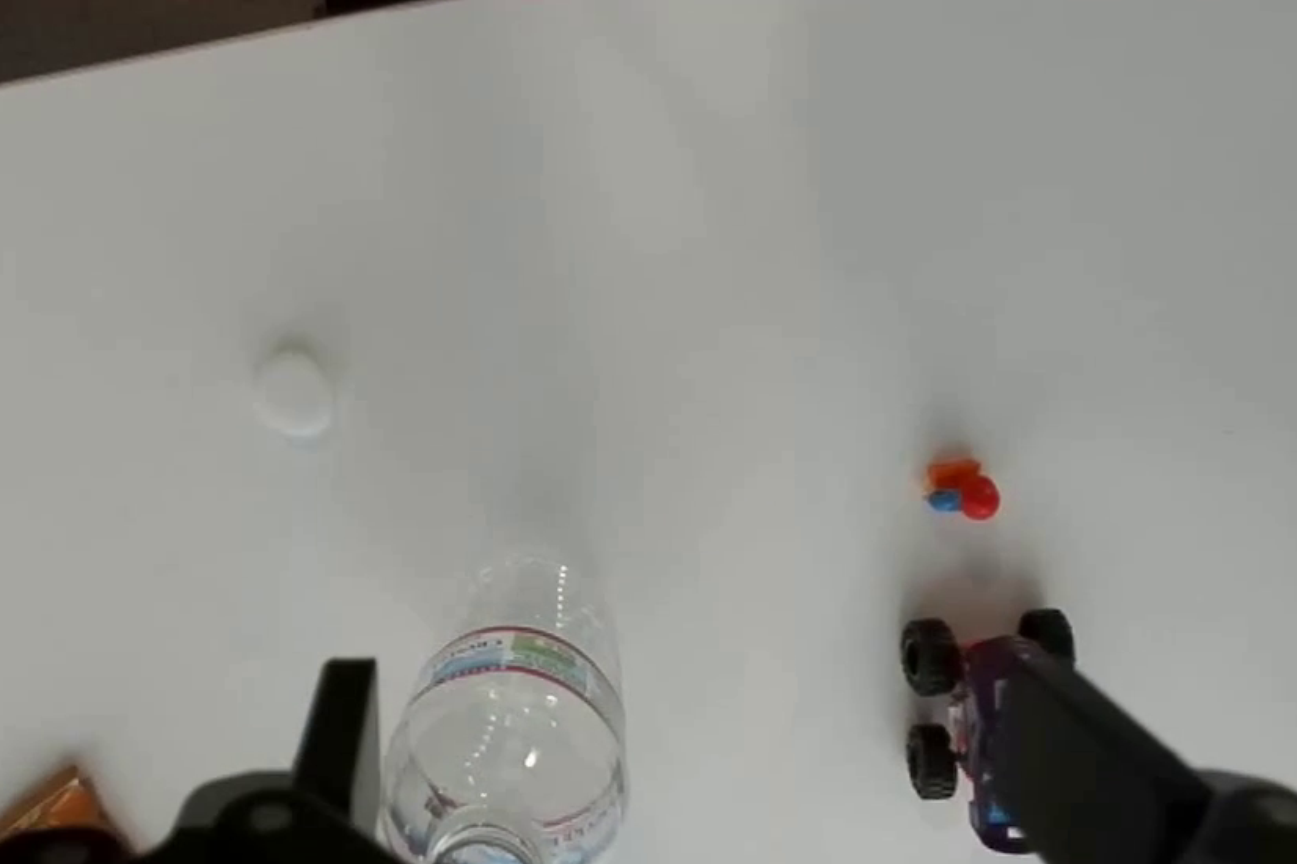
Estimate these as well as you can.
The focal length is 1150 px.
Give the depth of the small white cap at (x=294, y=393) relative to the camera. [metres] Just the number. 0.417
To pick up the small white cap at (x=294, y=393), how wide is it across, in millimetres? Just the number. 29
